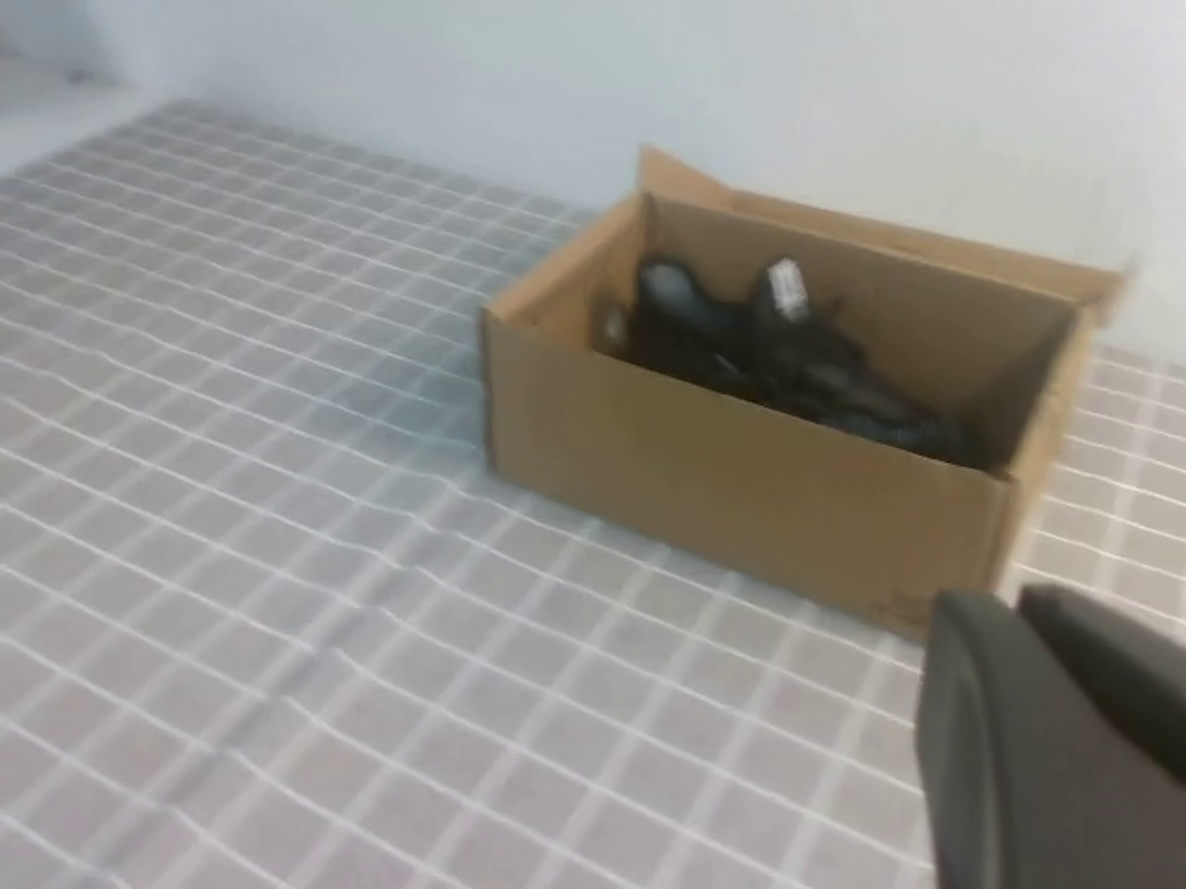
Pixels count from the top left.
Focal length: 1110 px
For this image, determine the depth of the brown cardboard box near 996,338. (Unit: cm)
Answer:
Around 72.7 cm.
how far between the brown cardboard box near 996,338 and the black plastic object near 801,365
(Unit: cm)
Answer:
Around 12.7 cm.
